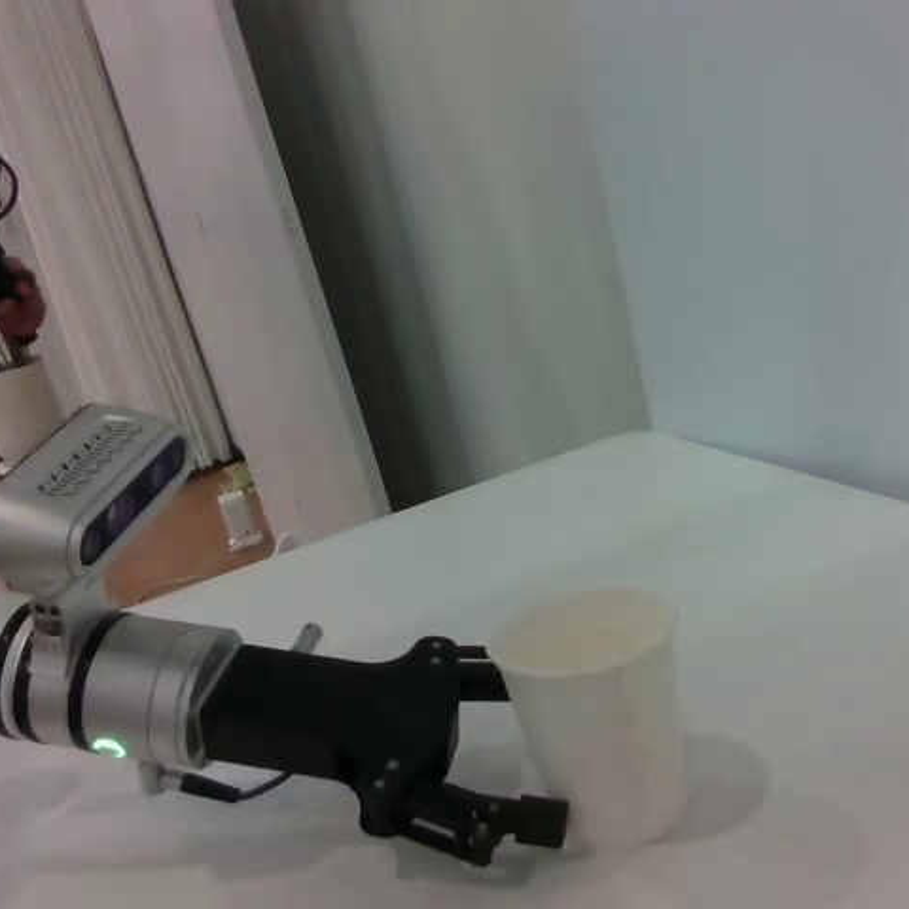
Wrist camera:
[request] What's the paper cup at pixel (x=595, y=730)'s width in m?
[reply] Approximately 0.059 metres.
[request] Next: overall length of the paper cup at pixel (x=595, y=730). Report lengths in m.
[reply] 0.097 metres.
